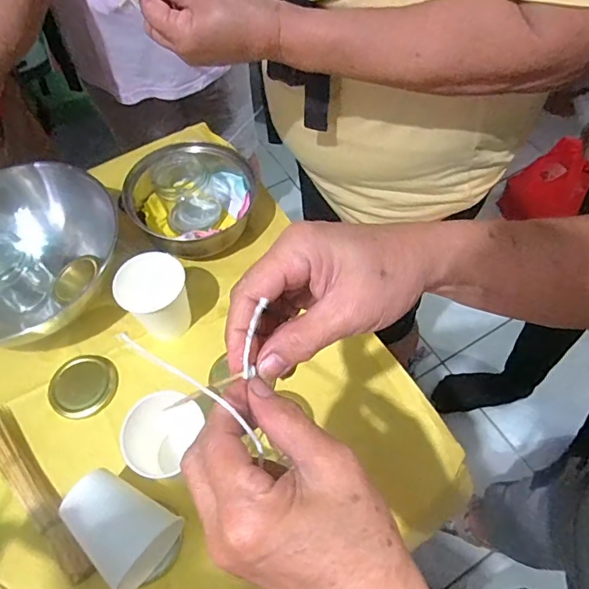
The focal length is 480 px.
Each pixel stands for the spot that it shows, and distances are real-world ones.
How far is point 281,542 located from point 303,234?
0.14 meters

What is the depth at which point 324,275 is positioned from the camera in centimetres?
24.7

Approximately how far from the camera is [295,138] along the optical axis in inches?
22.17

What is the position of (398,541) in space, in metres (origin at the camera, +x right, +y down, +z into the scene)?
(0.046, 0.109, 0.211)

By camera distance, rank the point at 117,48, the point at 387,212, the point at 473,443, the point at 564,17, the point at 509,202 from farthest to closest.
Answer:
the point at 509,202
the point at 473,443
the point at 117,48
the point at 387,212
the point at 564,17

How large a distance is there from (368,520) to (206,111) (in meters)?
0.86

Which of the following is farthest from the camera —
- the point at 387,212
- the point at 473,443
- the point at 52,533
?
the point at 473,443

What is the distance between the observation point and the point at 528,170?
1.28 metres

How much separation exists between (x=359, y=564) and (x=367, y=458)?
0.29 meters

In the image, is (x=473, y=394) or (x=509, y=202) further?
(x=509, y=202)

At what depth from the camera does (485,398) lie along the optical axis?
1110 mm

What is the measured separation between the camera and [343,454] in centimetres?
22.2

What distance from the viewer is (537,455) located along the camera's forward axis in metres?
1.06

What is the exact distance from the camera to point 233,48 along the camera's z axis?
39.5 cm

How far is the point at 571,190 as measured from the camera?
1179 mm

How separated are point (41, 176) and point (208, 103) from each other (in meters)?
0.44

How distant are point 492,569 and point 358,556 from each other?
0.94 meters

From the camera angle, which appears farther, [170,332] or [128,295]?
[170,332]

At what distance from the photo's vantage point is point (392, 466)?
0.47 m

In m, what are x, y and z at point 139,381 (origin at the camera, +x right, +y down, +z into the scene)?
(-0.172, 0.096, 0.526)

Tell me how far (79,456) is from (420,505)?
34.1cm

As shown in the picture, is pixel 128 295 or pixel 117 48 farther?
pixel 117 48

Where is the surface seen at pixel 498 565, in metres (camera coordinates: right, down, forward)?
(0.403, 0.536, 0.949)
